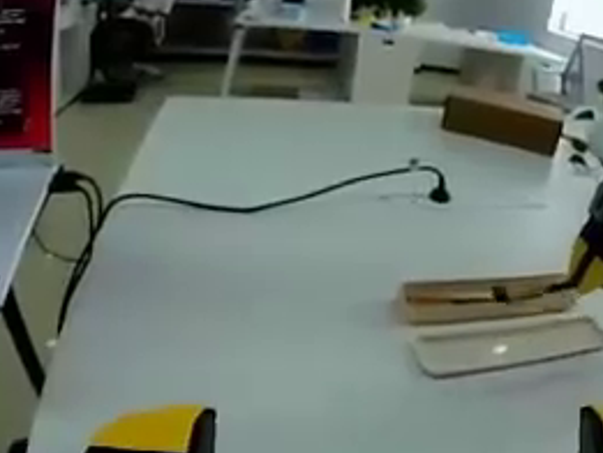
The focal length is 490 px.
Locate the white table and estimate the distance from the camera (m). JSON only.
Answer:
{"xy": [271, 322], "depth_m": 0.526}

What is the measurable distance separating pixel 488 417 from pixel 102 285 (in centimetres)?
44.8

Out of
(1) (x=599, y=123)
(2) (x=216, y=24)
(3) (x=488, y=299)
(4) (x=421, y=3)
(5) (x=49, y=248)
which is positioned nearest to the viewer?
(1) (x=599, y=123)

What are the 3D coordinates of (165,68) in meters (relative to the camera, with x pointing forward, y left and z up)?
(5.016, 1.546, 1.659)

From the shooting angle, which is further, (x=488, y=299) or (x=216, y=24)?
(x=216, y=24)

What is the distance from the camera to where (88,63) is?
4108 millimetres

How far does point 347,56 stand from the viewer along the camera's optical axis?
348.1cm

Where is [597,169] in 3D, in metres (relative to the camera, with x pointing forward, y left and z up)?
(1.014, -0.703, 0.131)

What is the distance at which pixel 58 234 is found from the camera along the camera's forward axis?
2.229 metres

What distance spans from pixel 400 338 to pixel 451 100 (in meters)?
0.807

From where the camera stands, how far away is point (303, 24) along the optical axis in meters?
3.183

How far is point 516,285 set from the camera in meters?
0.570

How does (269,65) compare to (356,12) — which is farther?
(269,65)

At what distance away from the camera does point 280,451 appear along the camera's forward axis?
14.98 inches

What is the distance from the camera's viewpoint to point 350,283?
1.956 feet

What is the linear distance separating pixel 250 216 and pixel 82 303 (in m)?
0.292

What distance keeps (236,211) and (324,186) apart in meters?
0.175

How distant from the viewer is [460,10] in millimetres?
5671
